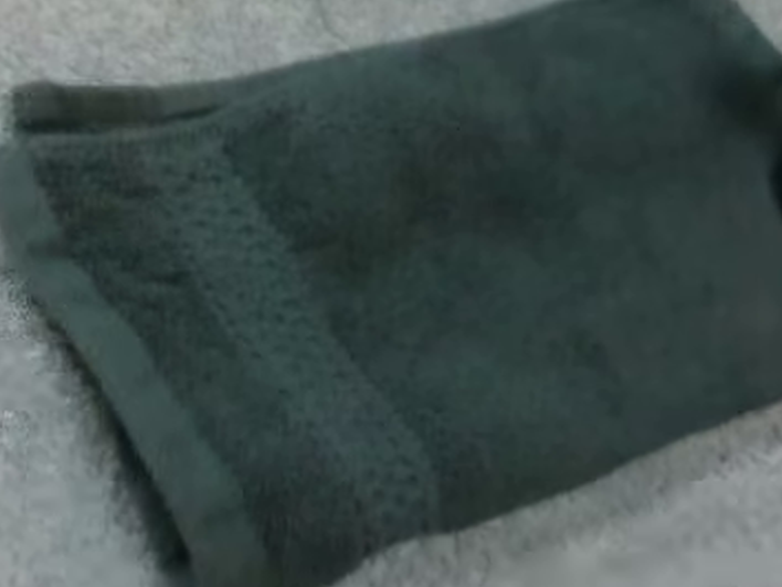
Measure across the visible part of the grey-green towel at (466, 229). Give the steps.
Physical span: about 12.7 cm
Endpoints: (394, 44), (568, 488)
Span in the image = sqrt((568 - 394)^2 + (488 - 44)^2) = 477 px
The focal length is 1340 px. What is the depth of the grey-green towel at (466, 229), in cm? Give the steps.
Distance = focal length * physical span / span in the image = 1340 * 12.7 / 477 = 35.7 cm
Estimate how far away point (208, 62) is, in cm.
33.6
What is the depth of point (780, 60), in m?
0.43
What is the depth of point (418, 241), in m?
0.34
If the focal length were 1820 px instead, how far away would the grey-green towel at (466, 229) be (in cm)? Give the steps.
Distance = focal length * physical span / span in the image = 1820 * 12.7 / 477 = 48.5 cm
